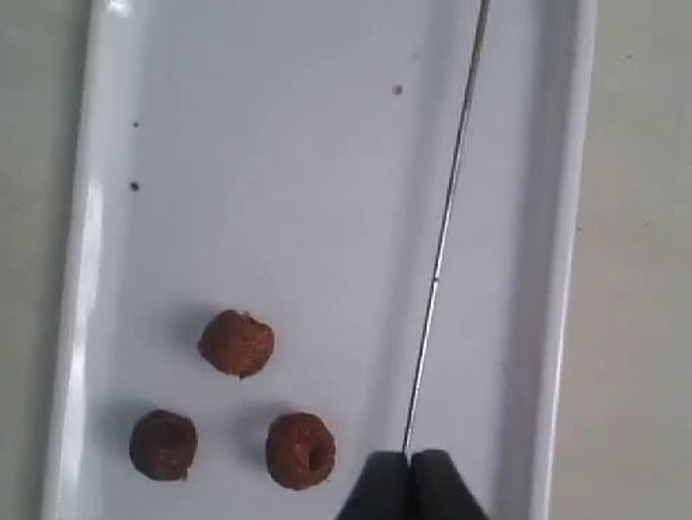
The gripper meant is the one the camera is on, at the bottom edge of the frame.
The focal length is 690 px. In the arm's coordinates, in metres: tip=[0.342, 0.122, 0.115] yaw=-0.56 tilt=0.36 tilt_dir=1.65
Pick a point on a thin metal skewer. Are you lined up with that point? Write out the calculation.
Thin metal skewer: pixel (477, 41)
Going straight down, the gripper lands at: (479, 381)
Gap right in the image ≈ -0.005 m
Gap up in the image ≈ 0.119 m
Image right, in the arm's axes = (cos(yaw), sin(yaw)) = (cos(-0.56), sin(-0.56)) = (0.847, -0.531)
Image up, in the arm's axes = (-sin(yaw), cos(yaw)) = (0.531, 0.847)
Move = gap right × image right + gap up × image up = -0.005 × (0.847, -0.531) + 0.119 × (0.531, 0.847) = (0.059, 0.103) m
New position = tip + move = (0.342, 0.122) + (0.059, 0.103) = (0.401, 0.225) m
Distance to move = √(0.059² + 0.103²) = 0.119 m
Lined up (within 0.02 m)? 0.119 ≥ 0.02, so no
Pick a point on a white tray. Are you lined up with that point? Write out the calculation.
White tray: pixel (289, 176)
Going straight down, the gripper lands at: (479, 381)
Gap right in the image ≈ -0.075 m
Gap up in the image ≈ 0.073 m
Image right, in the arm's axes = (cos(yaw), sin(yaw)) = (cos(-0.56), sin(-0.56)) = (0.847, -0.531)
Image up, in the arm's axes = (-sin(yaw), cos(yaw)) = (0.531, 0.847)
Move = gap right × image right + gap up × image up = -0.075 × (0.847, -0.531) + 0.073 × (0.531, 0.847) = (-0.025, 0.102) m
New position = tip + move = (0.342, 0.122) + (-0.025, 0.102) = (0.317, 0.224) m
Distance to move = √((-0.025)² + 0.102²) = 0.105 m
Lined up (within 0.02 m)? 0.105 ≥ 0.02, so no
